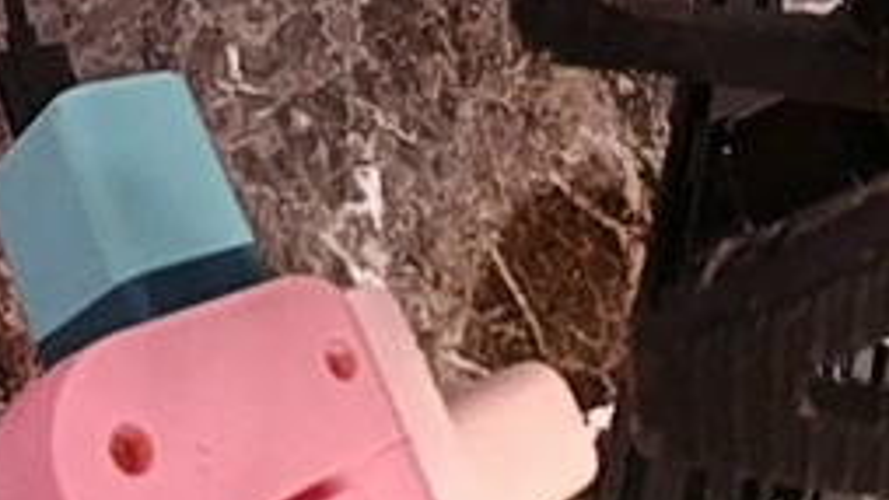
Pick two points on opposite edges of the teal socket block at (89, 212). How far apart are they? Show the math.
Physical size ≈ 3.7 cm
Endpoints: (6, 245), (218, 164)
Apparent size = √((218 - 6)² + (245 - 164)²) = 227 px
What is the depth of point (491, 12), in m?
0.416
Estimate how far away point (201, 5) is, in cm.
33.3
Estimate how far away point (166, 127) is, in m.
0.187
